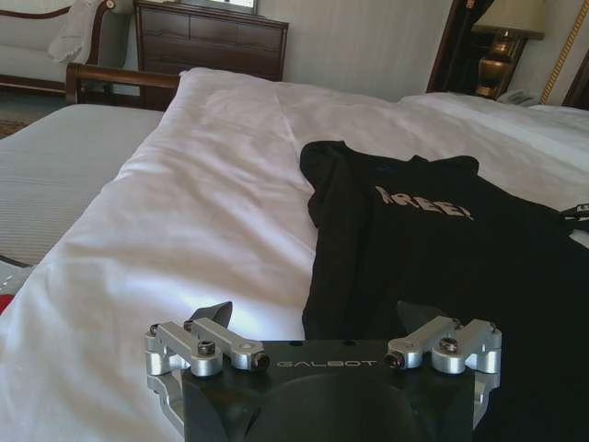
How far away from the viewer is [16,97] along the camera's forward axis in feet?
9.896

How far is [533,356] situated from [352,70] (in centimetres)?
362.4

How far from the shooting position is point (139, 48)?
9.079 ft

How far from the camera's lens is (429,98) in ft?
5.653

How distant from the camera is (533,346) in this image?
31.9 centimetres

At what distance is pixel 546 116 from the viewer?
137.2 centimetres

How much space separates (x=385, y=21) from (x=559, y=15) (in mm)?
1508

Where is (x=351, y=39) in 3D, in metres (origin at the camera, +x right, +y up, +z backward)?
(0.524, 1.759, -3.386)

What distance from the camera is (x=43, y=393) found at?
0.229 m

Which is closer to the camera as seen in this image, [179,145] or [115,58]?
[179,145]

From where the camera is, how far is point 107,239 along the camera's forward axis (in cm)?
38.1

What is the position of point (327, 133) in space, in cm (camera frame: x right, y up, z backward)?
(7.7, 22.5, -88.1)

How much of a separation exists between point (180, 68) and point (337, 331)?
3057 mm

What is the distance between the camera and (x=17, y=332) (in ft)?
0.888

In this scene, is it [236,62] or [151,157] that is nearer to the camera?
[151,157]

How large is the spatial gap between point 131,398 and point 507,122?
1386 millimetres

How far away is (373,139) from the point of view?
0.908 m

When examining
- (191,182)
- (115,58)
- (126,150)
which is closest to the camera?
(191,182)

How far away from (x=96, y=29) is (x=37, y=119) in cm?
77.4

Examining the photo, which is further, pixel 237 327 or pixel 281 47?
pixel 281 47

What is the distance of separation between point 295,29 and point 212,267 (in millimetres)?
3449

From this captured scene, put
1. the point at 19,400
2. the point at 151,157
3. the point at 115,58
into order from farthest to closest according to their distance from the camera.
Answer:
1. the point at 115,58
2. the point at 151,157
3. the point at 19,400

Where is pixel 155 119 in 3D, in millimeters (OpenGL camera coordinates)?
(-554, 423, -1427)
